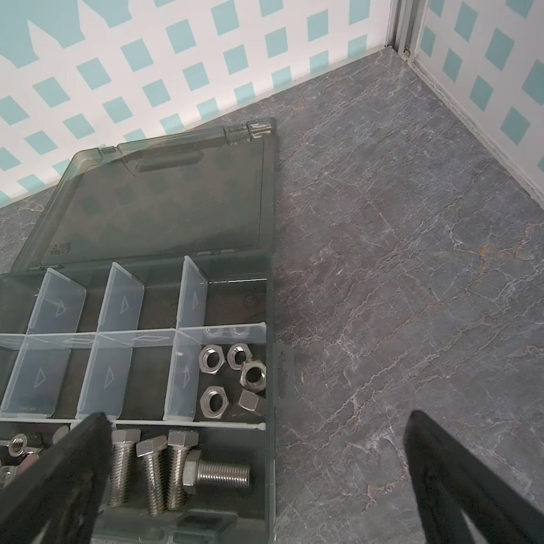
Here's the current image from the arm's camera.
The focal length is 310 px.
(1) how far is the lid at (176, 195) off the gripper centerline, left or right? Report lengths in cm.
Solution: 9.9 centimetres left
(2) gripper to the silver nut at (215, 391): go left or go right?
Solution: left
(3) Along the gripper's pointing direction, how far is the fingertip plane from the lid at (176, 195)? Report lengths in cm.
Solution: 31.8 centimetres
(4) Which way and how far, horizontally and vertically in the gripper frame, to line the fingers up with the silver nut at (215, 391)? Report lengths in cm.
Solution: 3.4 centimetres left, then 12.7 centimetres down
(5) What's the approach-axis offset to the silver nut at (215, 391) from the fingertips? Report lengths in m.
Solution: 0.126 metres
